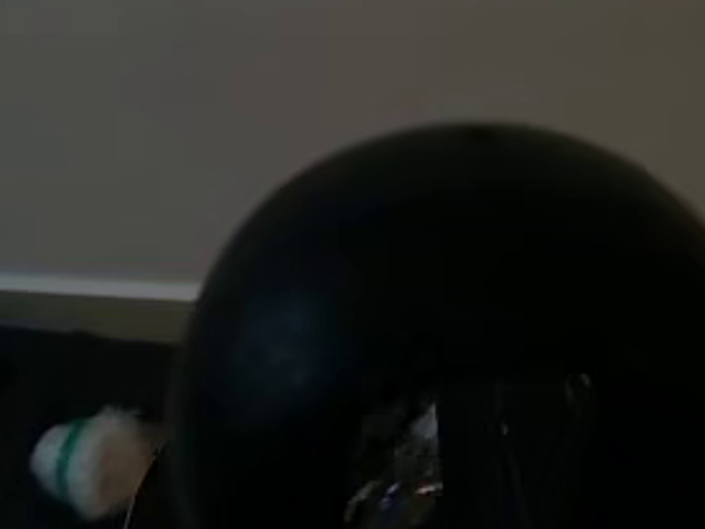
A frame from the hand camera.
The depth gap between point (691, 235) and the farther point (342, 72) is 39.2 centimeters.
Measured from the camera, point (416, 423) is 62.2 centimeters away.
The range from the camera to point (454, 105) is 47.6 centimeters.
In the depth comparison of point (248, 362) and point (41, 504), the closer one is point (248, 362).
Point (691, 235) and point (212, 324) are 3.9 centimeters apart.
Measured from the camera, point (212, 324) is 7.6 centimeters away.
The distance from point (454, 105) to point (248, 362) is 41.6 centimeters.
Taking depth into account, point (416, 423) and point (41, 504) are 28.5 centimeters apart.
